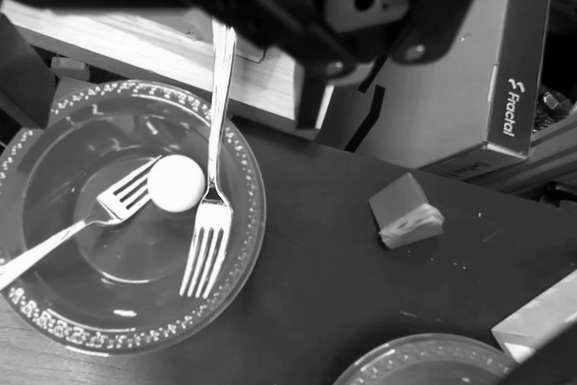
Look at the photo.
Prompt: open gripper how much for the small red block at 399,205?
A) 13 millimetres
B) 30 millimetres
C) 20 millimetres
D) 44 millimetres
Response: D) 44 millimetres

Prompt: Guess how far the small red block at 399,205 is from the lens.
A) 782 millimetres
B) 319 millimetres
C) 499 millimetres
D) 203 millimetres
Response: B) 319 millimetres

